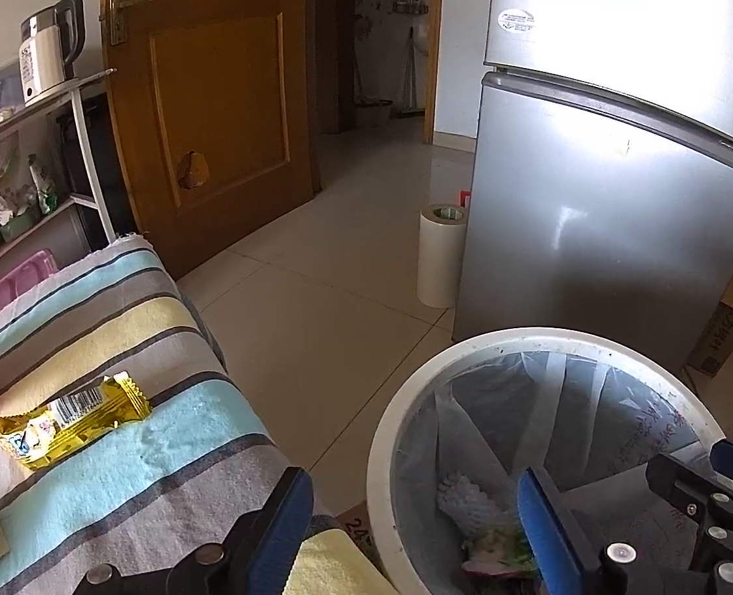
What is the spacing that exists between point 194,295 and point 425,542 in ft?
3.60

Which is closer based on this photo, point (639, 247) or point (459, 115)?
point (639, 247)

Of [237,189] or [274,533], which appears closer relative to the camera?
[274,533]

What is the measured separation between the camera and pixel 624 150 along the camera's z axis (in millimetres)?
463

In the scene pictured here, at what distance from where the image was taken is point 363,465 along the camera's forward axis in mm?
681

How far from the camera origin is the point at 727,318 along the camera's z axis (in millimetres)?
690

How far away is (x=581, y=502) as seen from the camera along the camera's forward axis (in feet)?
0.93

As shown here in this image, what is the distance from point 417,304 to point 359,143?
173.3 centimetres

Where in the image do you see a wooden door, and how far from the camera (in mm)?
(206,74), 1041 mm

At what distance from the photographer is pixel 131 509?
0.13 m

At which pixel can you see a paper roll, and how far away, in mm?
(442, 255), 939 mm

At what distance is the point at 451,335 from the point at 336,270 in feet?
1.41

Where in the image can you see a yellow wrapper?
(66,422)

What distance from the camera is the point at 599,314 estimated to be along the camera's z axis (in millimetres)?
613

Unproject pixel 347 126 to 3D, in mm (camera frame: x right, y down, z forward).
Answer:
(-170, -1270, 2784)

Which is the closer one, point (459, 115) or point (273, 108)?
point (273, 108)

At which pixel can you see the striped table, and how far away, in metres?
(116, 480), 0.143 metres

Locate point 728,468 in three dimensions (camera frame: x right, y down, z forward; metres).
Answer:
(0.177, 0.076, 0.124)

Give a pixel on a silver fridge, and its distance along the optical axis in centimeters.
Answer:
(619, 172), 48.3 centimeters

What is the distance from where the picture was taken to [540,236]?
62.3 cm

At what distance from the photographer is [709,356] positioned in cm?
76.0

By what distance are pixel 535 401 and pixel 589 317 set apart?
431 millimetres

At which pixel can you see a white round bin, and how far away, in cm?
(383, 434), 21.0 cm
